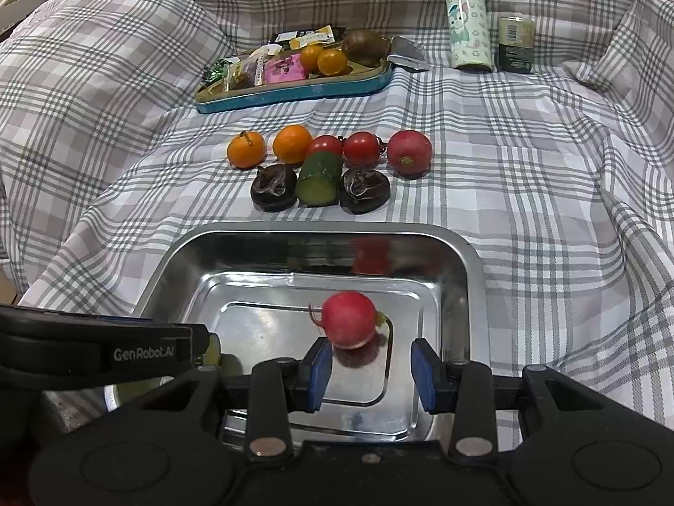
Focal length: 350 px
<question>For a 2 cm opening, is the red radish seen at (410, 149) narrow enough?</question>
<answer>No</answer>
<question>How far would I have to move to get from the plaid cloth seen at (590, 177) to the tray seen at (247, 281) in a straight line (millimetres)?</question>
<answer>329 mm</answer>
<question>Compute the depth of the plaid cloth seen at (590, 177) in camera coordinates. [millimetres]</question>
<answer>290 mm</answer>
